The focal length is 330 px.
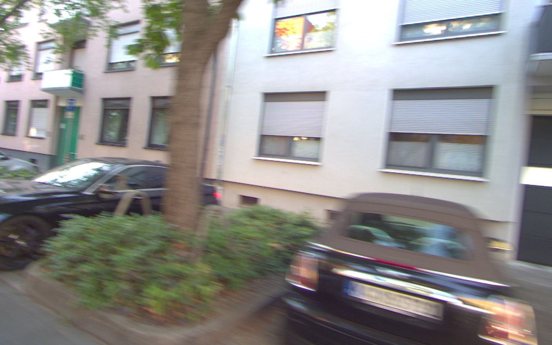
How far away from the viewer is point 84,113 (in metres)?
14.6

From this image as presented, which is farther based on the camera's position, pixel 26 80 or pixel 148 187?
pixel 26 80

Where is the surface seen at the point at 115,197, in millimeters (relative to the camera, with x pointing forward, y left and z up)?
(4887, 2432, -367)

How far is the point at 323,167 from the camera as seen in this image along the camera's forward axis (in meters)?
8.87

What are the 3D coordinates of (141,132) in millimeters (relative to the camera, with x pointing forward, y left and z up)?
(12556, 5180, 1501)

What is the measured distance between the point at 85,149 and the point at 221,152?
791 cm

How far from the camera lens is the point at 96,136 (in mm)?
14086

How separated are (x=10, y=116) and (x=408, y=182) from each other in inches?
891

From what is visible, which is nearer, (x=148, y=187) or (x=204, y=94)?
(x=204, y=94)

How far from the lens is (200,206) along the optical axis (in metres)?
3.62

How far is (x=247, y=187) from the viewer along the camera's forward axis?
1019cm

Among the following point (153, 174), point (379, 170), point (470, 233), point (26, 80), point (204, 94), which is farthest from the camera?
point (26, 80)

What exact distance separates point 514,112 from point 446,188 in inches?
76.0

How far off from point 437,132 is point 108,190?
6.92 metres

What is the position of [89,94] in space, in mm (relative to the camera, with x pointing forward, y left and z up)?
(14517, 8408, 3359)

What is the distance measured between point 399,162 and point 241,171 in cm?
453

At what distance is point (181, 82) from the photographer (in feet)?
10.8

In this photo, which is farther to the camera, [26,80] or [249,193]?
[26,80]

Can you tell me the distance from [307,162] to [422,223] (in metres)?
6.78

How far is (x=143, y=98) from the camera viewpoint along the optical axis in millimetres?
12644

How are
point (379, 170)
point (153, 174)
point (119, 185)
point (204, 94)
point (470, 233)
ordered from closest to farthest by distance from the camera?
point (470, 233)
point (204, 94)
point (119, 185)
point (153, 174)
point (379, 170)

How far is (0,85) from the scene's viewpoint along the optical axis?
63.2 ft

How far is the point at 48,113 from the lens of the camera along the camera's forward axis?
16.2 m
